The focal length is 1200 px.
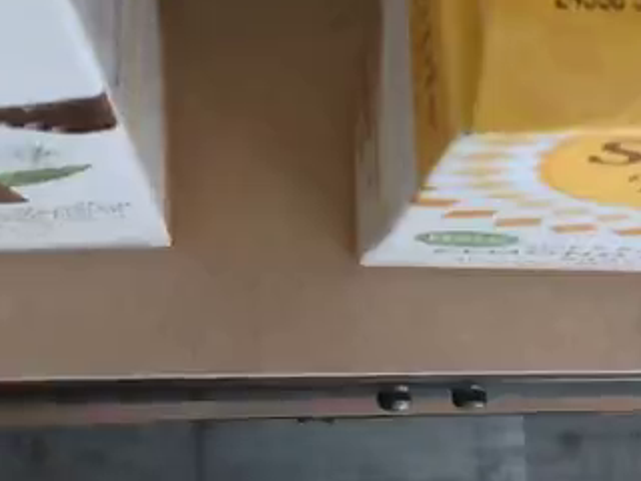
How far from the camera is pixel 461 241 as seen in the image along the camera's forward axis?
0.752 feet

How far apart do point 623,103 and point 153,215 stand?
0.368 feet

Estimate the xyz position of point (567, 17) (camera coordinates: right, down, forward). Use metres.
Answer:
(0.030, -0.027, 0.147)

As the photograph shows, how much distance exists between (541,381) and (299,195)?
0.07 meters

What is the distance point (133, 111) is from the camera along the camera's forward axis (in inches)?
7.29

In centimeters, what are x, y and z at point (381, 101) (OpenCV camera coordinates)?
(1.1, -2.6, 22.4)

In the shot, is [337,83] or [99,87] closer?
[99,87]

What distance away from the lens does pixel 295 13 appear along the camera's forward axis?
28.6 cm

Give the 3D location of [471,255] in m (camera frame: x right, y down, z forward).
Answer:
(0.031, 0.003, 0.248)

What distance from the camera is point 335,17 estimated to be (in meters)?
0.29

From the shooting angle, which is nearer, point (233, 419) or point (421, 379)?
point (421, 379)

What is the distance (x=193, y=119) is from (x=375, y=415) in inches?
26.85

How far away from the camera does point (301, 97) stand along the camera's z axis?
0.28 metres

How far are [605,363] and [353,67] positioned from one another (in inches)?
3.55

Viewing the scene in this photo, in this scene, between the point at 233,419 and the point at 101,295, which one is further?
the point at 233,419

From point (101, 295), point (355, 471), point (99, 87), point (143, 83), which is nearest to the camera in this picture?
point (99, 87)

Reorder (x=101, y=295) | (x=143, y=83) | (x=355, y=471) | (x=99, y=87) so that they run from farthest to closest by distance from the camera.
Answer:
(x=355, y=471) → (x=101, y=295) → (x=143, y=83) → (x=99, y=87)

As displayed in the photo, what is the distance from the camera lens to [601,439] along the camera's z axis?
3.247 ft

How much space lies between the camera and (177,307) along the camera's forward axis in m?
0.28

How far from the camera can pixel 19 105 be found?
0.488ft

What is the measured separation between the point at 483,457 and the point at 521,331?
2.385 ft

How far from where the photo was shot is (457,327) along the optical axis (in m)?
0.28

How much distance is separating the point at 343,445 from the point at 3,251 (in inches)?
28.75
